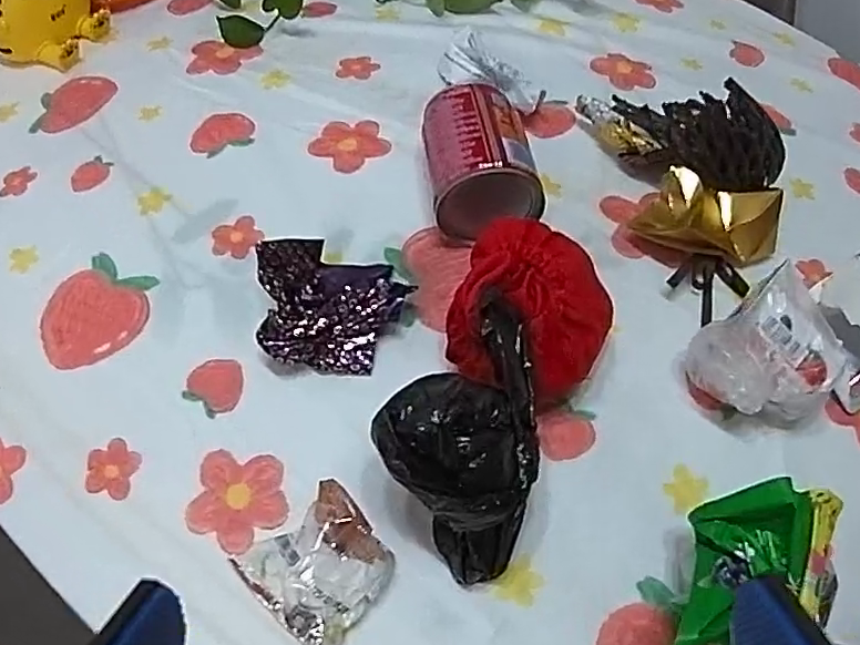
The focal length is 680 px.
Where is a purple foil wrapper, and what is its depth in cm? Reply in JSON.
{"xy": [326, 321], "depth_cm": 34.6}
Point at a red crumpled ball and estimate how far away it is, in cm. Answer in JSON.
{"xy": [531, 310], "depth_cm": 31.3}
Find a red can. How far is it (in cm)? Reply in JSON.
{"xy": [481, 155], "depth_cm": 36.1}
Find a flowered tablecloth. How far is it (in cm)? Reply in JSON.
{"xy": [99, 211], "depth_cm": 41.7}
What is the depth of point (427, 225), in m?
0.417
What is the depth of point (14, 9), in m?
0.450
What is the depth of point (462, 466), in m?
0.262
